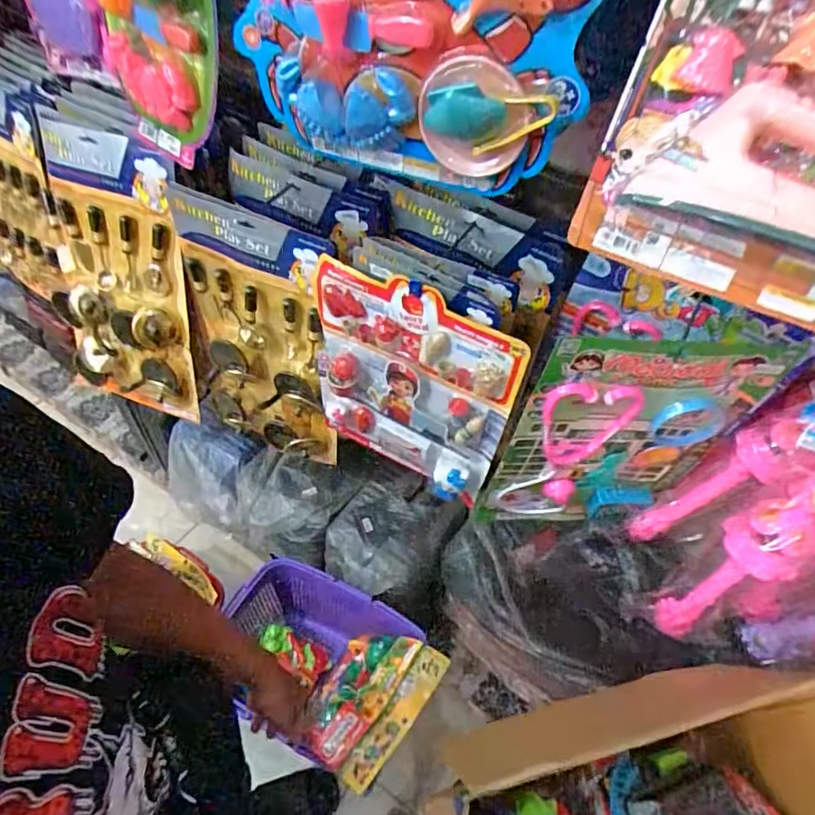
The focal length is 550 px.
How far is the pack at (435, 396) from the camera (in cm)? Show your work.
Edges: (314, 274), (520, 390)
Actual span ≈ 34.7 cm
Span in the image = √((520 - 314)² + (390 - 274)²) = 236 px
Distance from the camera = focal length × actual span / span in the image = 550 × 34.7 / 236 = 80.9 cm
